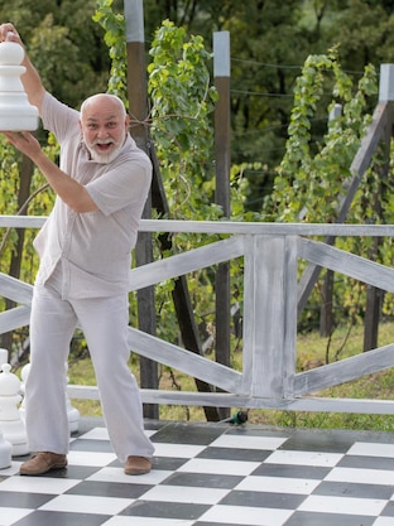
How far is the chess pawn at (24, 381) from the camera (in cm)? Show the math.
Edges: (27, 363), (21, 419)
Real span ~ 23.3 cm
Span in the image = sqrt((27 - 21)**2 + (419 - 363)**2) = 56 px
Focal length ~ 2000 px
Distance = focal length * real span / span in the image = 2000 * 23.3 / 56 = 832.1 cm
